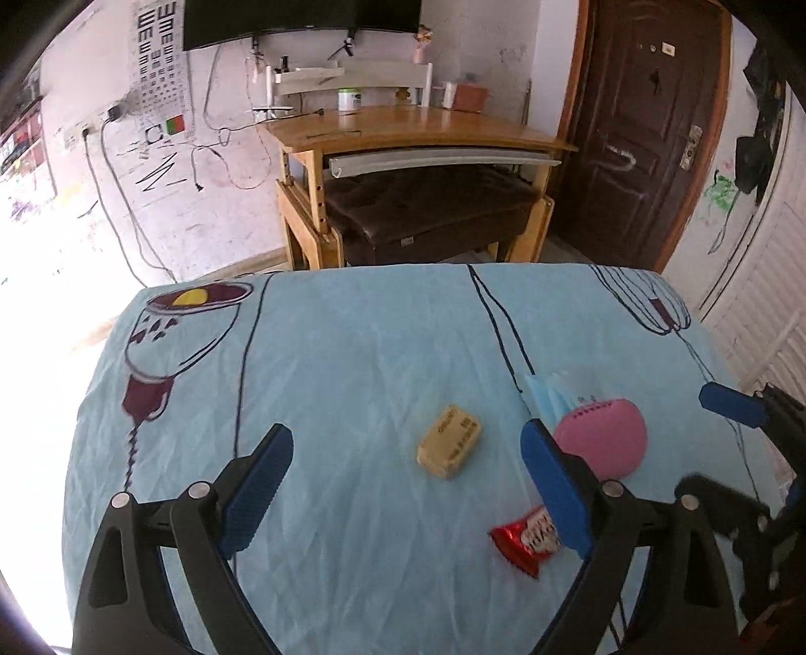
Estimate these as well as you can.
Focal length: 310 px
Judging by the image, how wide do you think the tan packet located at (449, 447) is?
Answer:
About 22 millimeters
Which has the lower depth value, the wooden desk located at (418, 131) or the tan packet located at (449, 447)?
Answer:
The tan packet
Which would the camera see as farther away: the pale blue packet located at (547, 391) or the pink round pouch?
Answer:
The pale blue packet
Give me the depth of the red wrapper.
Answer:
About 102 millimeters
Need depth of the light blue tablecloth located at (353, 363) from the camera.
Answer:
About 170 millimeters
